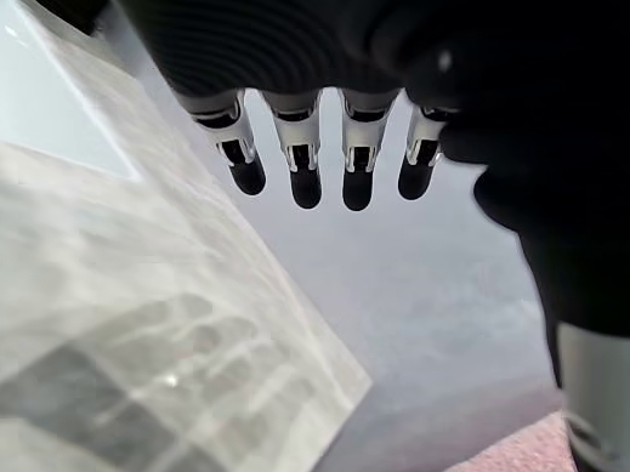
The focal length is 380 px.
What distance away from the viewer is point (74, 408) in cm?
15.0

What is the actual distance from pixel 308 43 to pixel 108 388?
0.531 ft

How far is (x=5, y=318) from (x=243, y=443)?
0.12m

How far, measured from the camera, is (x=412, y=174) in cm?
16.5

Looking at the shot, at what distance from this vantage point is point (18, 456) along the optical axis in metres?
0.12

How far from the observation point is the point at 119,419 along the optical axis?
0.523ft

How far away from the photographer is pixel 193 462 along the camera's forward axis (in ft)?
0.56

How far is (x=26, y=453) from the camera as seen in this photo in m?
0.13

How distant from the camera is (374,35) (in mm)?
66

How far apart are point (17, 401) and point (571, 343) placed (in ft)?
0.57

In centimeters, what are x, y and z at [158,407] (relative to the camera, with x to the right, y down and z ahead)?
(-7.3, 8.0, 17.6)

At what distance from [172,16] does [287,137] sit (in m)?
0.08

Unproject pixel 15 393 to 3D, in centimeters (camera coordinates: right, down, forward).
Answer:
(-10.8, 5.7, 13.9)

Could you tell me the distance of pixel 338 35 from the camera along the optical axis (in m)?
0.07

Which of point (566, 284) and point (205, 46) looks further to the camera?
point (205, 46)

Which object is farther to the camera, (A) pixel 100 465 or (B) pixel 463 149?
(A) pixel 100 465

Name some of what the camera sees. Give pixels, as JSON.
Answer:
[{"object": "pale sink basin", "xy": [13, 86]}]

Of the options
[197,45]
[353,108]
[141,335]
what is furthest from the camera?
[141,335]
